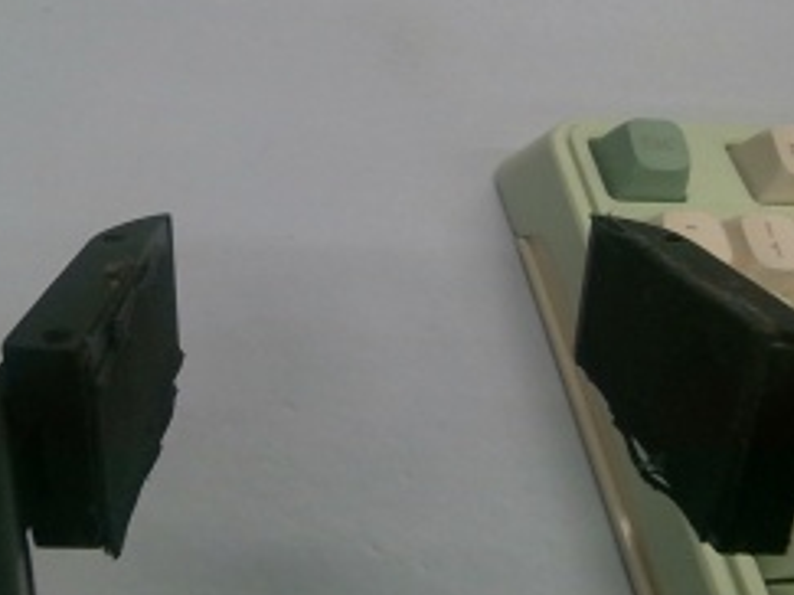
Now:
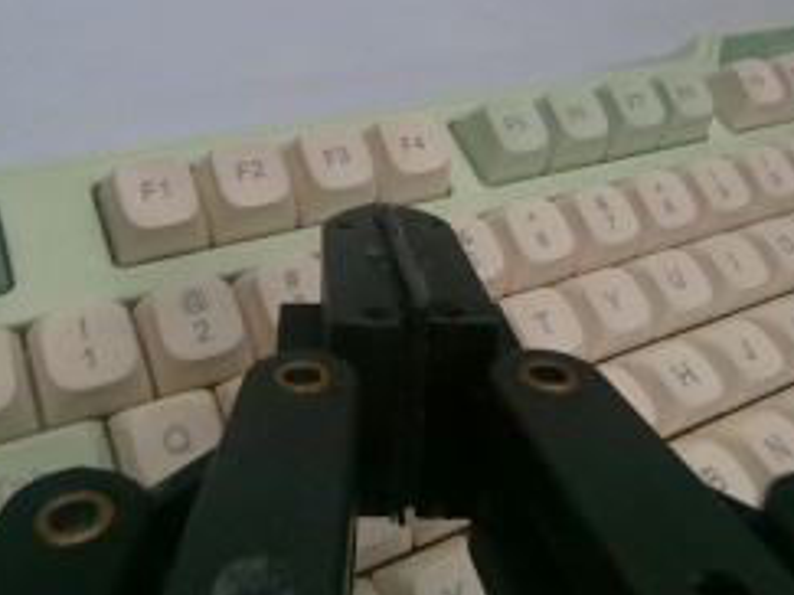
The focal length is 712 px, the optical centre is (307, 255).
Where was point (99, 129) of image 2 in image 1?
hidden
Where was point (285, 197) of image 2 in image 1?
out of view
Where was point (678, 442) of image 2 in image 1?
out of view
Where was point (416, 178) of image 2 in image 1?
out of view
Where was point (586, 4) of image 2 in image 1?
out of view
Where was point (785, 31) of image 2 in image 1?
out of view
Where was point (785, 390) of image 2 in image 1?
out of view
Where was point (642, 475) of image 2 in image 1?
on the gripper
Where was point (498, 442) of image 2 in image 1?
on the gripper
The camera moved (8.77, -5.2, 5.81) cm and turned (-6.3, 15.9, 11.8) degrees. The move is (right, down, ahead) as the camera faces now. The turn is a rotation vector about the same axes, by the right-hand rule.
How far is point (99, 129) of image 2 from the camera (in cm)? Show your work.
In image 1: hidden, so can't triangulate
Depth ≈ 19.1 cm
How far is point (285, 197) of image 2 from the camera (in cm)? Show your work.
In image 1: out of view, so can't triangulate
Depth ≈ 14.0 cm
